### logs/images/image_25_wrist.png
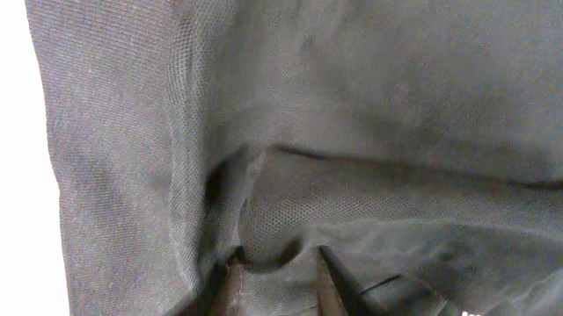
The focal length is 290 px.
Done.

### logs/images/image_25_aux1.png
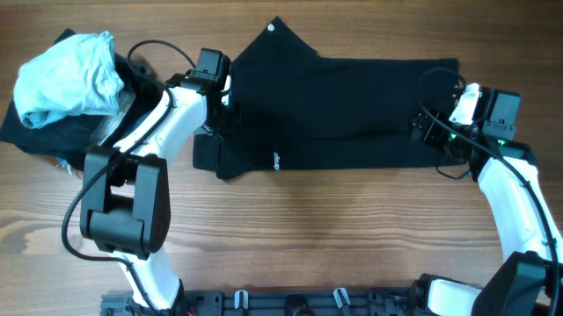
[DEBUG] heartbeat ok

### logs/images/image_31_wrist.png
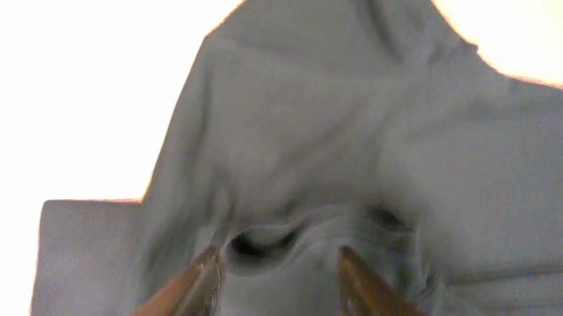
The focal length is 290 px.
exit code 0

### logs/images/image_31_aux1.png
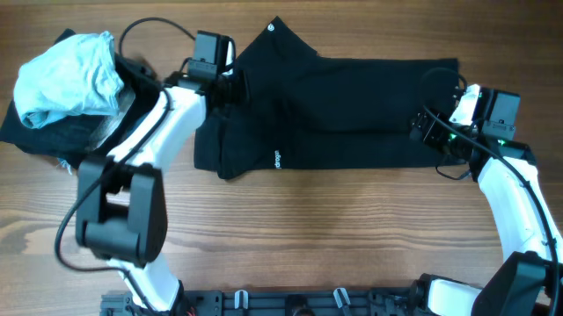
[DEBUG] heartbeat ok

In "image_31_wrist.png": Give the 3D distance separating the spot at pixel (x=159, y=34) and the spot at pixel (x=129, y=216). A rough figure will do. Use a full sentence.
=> distance from the spot at pixel (x=159, y=34) to the spot at pixel (x=129, y=216) is roughly 112 mm
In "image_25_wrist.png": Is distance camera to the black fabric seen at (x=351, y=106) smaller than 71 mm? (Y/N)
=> N
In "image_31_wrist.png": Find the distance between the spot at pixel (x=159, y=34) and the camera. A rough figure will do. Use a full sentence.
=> The distance from the camera to the spot at pixel (x=159, y=34) is 176 mm.
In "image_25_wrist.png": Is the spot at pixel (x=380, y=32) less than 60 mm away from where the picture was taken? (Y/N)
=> N
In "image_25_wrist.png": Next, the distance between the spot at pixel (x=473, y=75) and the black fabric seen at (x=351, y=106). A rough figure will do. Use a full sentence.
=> The vector from the spot at pixel (x=473, y=75) to the black fabric seen at (x=351, y=106) has a length of 57 mm.
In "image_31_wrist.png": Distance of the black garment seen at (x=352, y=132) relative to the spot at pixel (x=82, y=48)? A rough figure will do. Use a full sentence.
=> Measured in 3D, the distance from the spot at pixel (x=82, y=48) to the black garment seen at (x=352, y=132) is 179 mm.
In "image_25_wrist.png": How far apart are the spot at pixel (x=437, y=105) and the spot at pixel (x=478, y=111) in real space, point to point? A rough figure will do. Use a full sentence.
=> The spot at pixel (x=478, y=111) lies at a distance from the spot at pixel (x=437, y=105) of about 21 mm.
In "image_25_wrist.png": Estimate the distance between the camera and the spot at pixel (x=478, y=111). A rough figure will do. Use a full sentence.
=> Along the camera's viewing axis, the spot at pixel (x=478, y=111) is 129 mm out.
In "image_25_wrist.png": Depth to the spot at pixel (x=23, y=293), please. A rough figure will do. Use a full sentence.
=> The range from the camera to the spot at pixel (x=23, y=293) is 127 mm.
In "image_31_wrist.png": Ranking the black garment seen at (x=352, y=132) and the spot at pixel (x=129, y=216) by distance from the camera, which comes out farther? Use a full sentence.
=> Checking the black garment seen at (x=352, y=132) against the spot at pixel (x=129, y=216), the farther from the camera turns out to be the black garment seen at (x=352, y=132).
